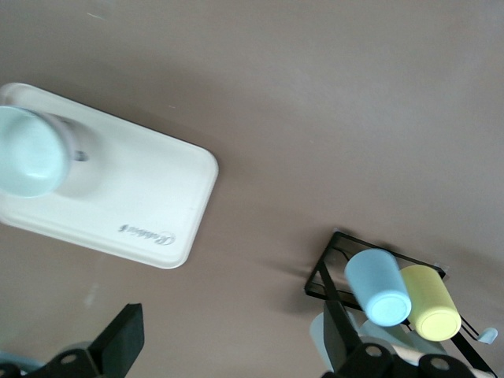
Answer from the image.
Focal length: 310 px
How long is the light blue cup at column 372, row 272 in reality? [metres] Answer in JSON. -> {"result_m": 0.101}
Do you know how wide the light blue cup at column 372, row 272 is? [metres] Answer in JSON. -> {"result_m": 0.066}
